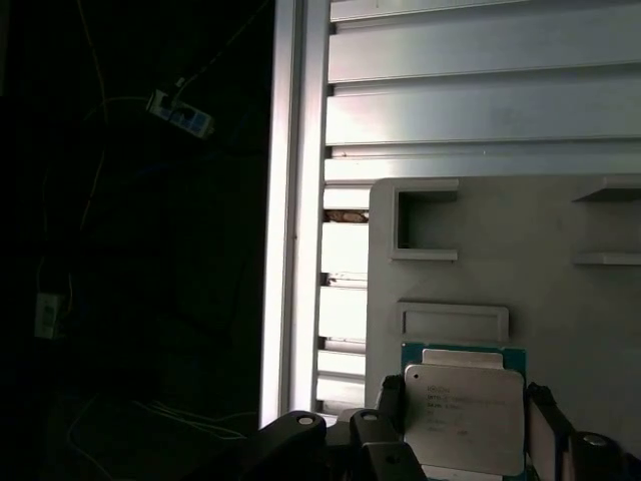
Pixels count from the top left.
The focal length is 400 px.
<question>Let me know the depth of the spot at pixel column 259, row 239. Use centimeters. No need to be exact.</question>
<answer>109</answer>
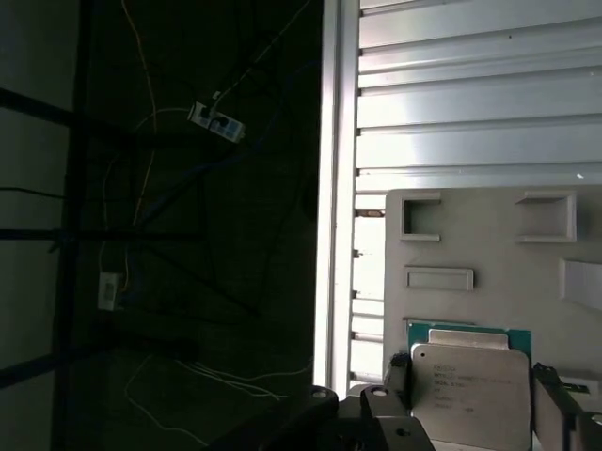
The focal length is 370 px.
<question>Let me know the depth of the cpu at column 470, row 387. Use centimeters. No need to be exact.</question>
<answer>13</answer>
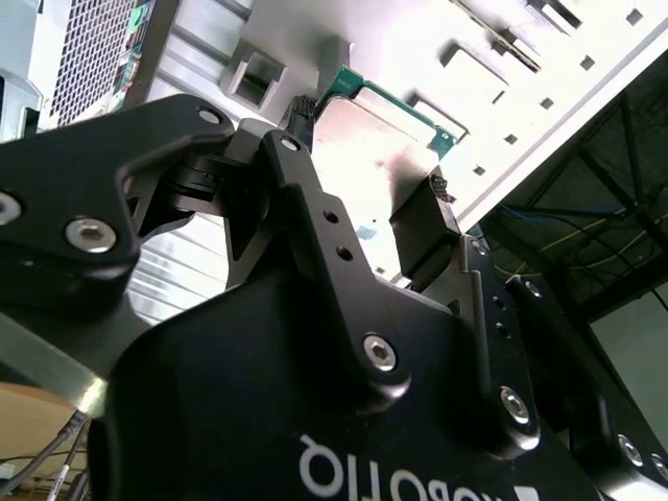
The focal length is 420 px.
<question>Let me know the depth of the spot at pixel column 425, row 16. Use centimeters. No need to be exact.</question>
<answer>31</answer>
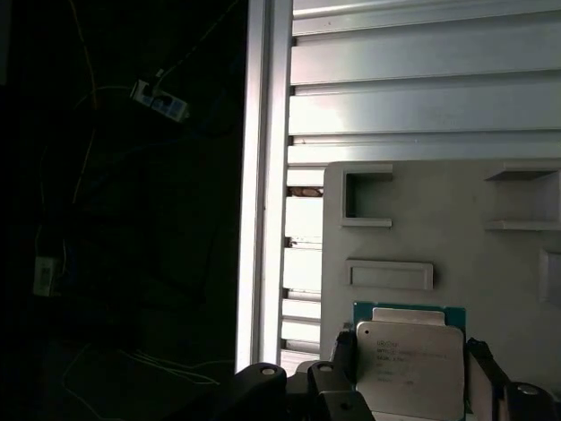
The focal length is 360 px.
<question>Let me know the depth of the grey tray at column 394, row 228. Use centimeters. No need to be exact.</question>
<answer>24</answer>
